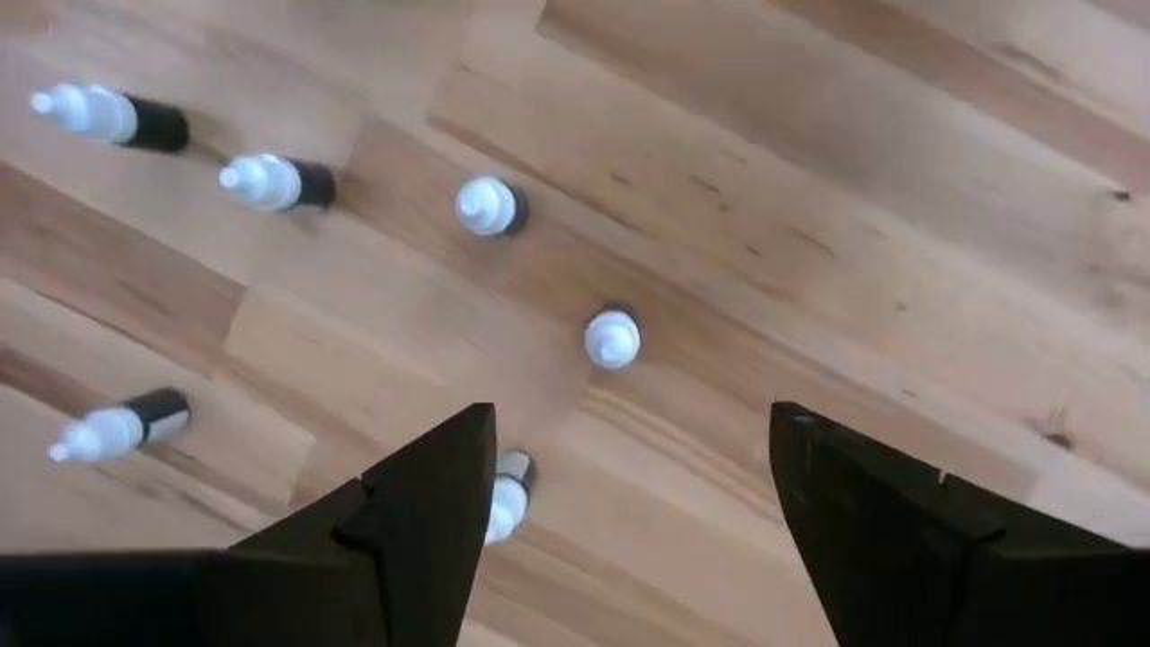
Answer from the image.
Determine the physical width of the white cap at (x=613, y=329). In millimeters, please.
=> To fit around the white cap at (x=613, y=329), the fingers should spread 18 mm.
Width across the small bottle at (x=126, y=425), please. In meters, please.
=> To fit around the small bottle at (x=126, y=425), the fingers should spread 0.02 m.
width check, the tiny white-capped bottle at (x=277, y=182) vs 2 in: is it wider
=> nope
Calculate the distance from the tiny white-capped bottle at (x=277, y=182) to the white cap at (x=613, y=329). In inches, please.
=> Measured point to point, the tiny white-capped bottle at (x=277, y=182) and the white cap at (x=613, y=329) are 5 in apart.
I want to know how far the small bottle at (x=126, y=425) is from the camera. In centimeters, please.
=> Seen from the camera, the small bottle at (x=126, y=425) lies at a depth of 21 cm.
